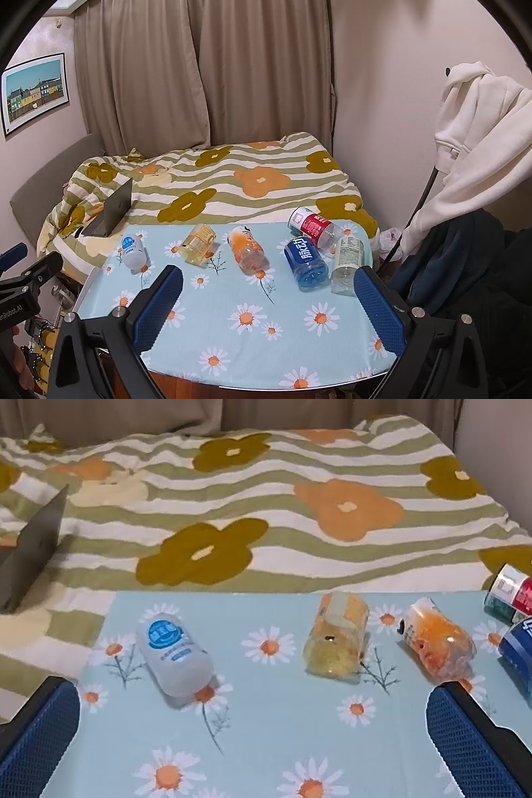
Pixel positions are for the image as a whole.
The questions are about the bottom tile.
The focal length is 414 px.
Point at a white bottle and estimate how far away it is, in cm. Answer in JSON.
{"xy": [178, 657], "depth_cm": 39.3}
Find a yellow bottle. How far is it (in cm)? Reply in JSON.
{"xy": [336, 644], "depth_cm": 40.5}
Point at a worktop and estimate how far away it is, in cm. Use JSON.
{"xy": [393, 757], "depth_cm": 35.2}
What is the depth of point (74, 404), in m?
1.552
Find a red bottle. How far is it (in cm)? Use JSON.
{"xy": [523, 596], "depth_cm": 44.6}
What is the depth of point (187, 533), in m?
1.010
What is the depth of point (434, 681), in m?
0.420
